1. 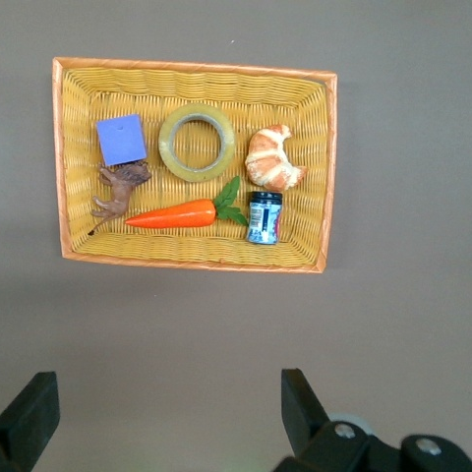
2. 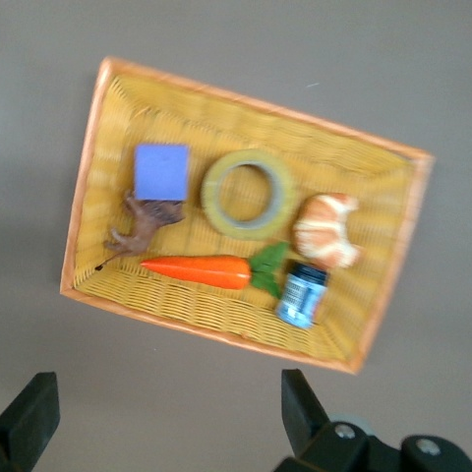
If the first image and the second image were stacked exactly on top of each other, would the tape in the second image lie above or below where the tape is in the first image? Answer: Below.
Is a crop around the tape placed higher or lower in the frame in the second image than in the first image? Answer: Lower.
